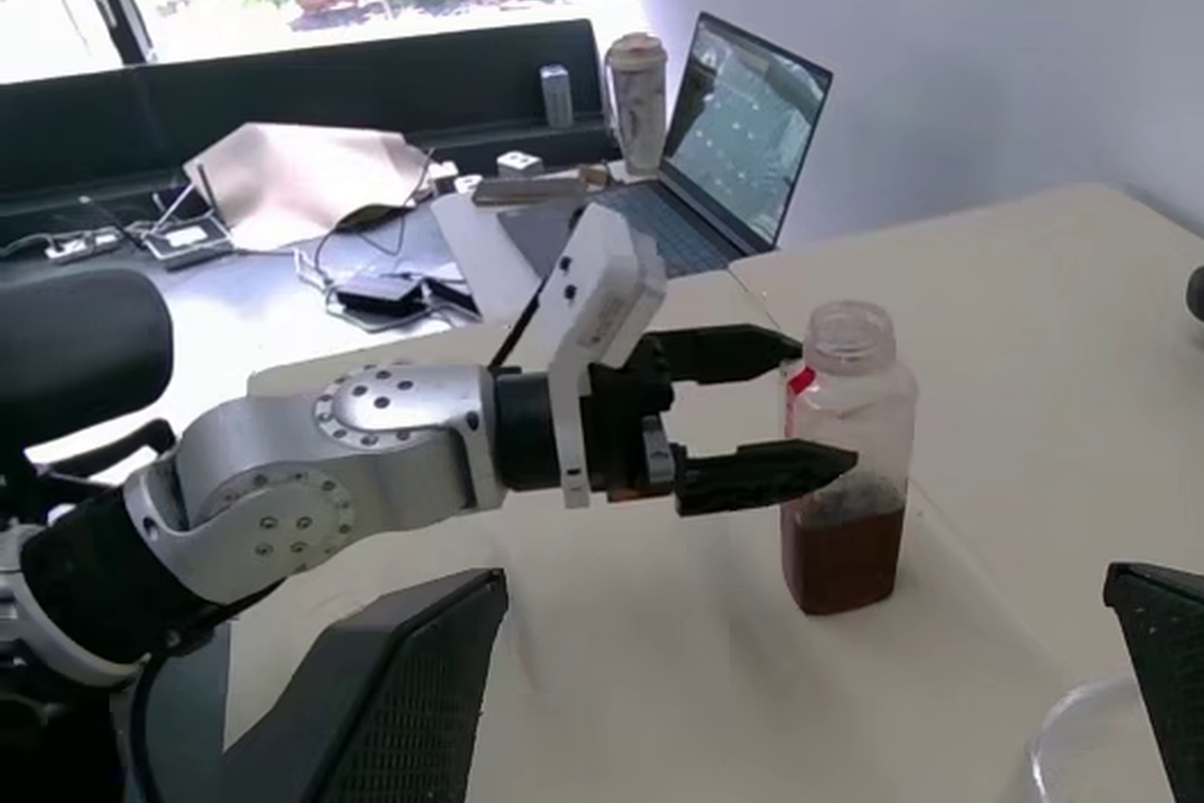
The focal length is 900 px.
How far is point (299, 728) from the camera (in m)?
0.066
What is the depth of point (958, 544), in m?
0.500
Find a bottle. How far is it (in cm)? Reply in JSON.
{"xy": [849, 395], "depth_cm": 40.1}
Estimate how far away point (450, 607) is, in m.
0.087
